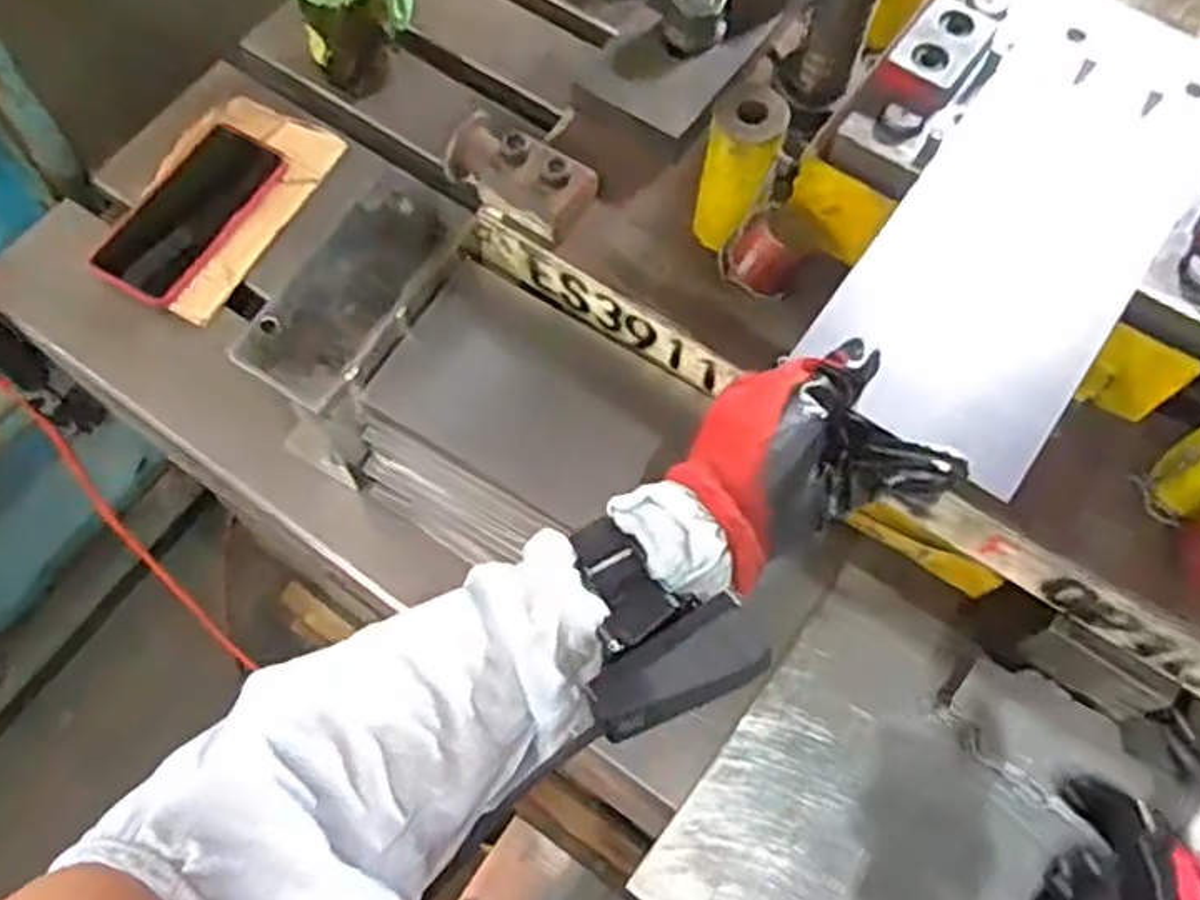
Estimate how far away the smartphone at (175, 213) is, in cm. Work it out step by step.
Opposite edges: (252, 138), (122, 284)
Real span across the line of sight ≈ 15.2 cm
Span in pixels = √((252 - 122)² + (284 - 138)²) = 195 px
Focal length ≈ 930 px
Distance from the camera = focal length · real span / span in pixels = 930 · 15.2 / 195 = 72.5 cm
